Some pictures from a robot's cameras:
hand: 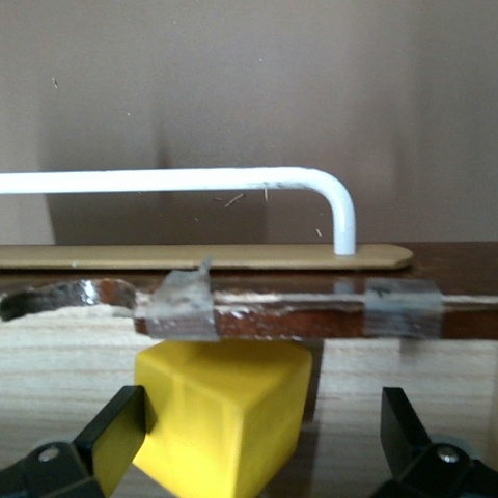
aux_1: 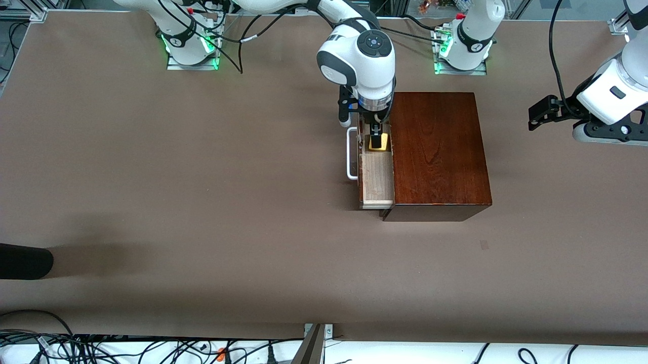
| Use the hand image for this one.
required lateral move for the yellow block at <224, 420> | Left |
